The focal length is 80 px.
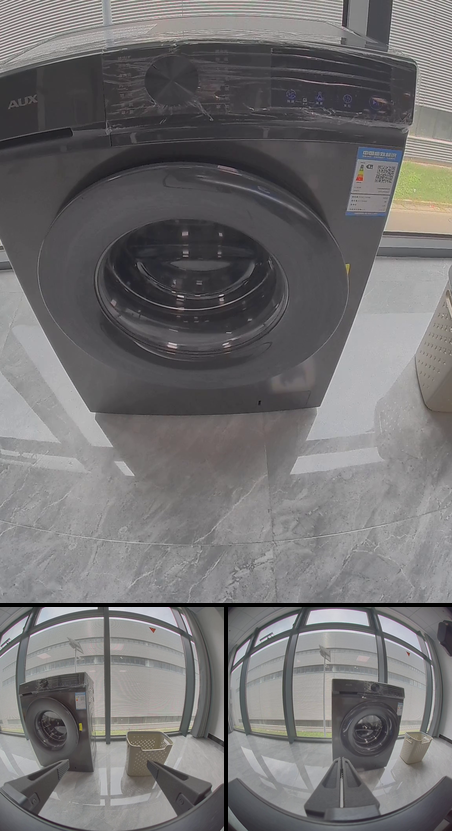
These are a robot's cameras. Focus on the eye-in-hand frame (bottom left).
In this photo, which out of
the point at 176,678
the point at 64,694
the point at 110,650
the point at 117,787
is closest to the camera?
the point at 64,694

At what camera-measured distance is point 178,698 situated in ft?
4.032

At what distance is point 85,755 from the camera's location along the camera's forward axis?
61.3 cm

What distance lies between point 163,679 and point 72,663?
1.363 metres

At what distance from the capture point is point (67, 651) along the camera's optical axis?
0.898 m

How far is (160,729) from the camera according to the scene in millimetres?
1353

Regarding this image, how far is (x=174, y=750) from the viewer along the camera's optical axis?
98.6 centimetres

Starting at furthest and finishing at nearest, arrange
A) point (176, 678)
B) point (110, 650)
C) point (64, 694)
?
1. point (176, 678)
2. point (110, 650)
3. point (64, 694)

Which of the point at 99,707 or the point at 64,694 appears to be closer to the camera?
the point at 64,694

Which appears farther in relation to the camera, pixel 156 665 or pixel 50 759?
pixel 156 665

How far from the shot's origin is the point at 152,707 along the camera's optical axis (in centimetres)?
121.5

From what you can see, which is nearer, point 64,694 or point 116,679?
point 64,694

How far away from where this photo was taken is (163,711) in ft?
4.125

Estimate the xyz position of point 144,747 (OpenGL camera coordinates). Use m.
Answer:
(0.340, -0.295, -0.817)

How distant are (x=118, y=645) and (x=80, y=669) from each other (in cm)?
61.3

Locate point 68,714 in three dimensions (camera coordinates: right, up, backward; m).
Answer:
(-0.282, 0.029, -0.500)

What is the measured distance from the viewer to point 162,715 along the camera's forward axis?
4.181 feet

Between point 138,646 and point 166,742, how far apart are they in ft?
4.161

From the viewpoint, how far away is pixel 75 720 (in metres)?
0.529

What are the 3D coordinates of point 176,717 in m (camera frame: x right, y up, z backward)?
(1.187, 0.033, -1.329)

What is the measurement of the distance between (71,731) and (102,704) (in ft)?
2.175

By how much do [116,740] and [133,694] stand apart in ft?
2.389

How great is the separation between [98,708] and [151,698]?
2.567ft
